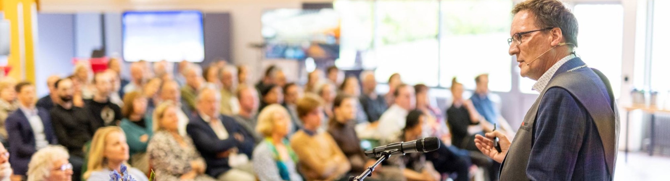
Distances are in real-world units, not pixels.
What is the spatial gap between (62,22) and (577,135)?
10.4 metres

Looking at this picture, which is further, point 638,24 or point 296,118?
point 638,24

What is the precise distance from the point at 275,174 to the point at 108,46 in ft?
25.4

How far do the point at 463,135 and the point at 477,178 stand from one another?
0.57 meters

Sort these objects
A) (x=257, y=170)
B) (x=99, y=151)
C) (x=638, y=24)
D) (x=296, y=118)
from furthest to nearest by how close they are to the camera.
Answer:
(x=638, y=24)
(x=296, y=118)
(x=257, y=170)
(x=99, y=151)

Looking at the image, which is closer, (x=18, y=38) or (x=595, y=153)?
(x=595, y=153)

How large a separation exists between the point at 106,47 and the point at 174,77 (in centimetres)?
324

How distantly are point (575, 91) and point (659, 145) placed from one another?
6.82m

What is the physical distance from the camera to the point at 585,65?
1.66 metres

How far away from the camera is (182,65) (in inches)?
339

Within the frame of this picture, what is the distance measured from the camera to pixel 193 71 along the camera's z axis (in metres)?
6.53

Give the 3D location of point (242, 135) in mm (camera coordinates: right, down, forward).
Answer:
(-715, 352, 5043)

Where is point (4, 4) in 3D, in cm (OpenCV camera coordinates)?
(-431, -112, 849)

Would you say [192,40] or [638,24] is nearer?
[638,24]

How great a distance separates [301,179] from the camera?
439 centimetres

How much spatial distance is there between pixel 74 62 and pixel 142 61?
289cm

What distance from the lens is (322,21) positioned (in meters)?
9.35

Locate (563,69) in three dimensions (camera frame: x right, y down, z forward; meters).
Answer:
(0.58, -0.05, 1.64)

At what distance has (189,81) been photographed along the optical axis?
6.59 metres

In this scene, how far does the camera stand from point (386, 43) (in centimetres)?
973

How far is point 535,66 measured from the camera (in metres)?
1.69

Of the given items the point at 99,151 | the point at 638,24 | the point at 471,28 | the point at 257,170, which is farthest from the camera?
the point at 471,28

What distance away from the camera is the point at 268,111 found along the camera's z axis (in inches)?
170
